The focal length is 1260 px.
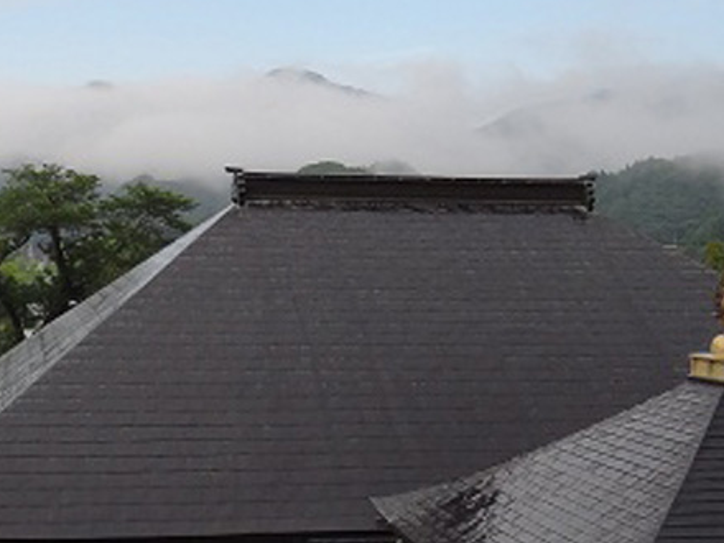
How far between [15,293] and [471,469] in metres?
21.1

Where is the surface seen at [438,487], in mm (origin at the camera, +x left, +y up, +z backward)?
(-639, -1850, -11034)

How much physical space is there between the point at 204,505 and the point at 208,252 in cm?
450

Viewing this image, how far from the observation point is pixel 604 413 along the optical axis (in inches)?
562

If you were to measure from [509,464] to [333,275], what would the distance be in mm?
5715

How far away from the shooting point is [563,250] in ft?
56.8

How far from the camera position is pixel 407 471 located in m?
12.8

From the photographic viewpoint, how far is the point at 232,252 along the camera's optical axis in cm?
1563

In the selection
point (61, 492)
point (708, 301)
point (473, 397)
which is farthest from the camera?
point (708, 301)

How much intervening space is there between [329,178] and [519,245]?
2.66 metres

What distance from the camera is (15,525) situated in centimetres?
1098

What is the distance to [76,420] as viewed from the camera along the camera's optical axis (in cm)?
1241

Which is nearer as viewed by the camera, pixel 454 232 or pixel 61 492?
pixel 61 492

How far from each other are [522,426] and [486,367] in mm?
1064

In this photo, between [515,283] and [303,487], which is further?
[515,283]

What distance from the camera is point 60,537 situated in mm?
10978

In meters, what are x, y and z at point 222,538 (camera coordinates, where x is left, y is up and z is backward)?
(1.26, -2.44, -11.46)

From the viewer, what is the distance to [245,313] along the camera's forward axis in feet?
47.8

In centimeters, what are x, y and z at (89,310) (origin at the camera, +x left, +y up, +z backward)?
(358, -51, -1640)

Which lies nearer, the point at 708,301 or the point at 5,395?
the point at 5,395

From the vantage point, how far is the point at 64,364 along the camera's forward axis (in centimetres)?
1314

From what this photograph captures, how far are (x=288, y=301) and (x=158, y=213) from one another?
19.5 m

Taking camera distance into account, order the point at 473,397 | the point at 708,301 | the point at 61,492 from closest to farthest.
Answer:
the point at 61,492 < the point at 473,397 < the point at 708,301
